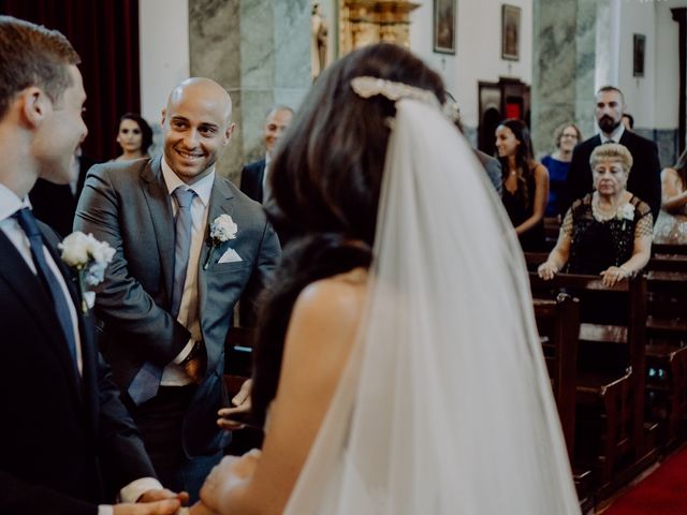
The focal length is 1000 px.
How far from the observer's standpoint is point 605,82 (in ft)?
41.5

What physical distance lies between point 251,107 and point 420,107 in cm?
493

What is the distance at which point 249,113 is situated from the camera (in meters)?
6.44

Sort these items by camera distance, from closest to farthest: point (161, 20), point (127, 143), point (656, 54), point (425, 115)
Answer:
point (425, 115), point (127, 143), point (161, 20), point (656, 54)

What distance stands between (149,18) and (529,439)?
22.7 feet

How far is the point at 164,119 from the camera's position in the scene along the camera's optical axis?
3223mm

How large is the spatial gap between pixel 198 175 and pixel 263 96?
3.40m

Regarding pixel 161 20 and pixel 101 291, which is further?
pixel 161 20

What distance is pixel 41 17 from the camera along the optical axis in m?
7.04

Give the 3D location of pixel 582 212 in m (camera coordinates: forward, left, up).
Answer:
(5.85, -1.40, 0.26)

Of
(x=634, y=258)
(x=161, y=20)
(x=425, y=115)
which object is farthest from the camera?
(x=161, y=20)

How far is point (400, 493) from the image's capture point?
64.0 inches

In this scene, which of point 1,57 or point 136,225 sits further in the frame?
point 136,225

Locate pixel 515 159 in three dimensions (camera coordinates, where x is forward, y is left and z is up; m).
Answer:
(7.07, -1.22, 0.70)

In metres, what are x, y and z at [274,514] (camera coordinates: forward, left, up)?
(1.65, 0.11, -0.43)

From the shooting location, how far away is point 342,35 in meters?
10.8

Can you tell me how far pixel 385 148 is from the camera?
5.24 ft

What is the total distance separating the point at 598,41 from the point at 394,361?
10.8 metres

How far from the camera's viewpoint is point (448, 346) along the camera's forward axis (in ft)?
5.41

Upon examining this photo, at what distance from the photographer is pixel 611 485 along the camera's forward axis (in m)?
4.71

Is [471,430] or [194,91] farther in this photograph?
[194,91]

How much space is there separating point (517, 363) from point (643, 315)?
11.1ft

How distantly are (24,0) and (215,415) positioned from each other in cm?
479
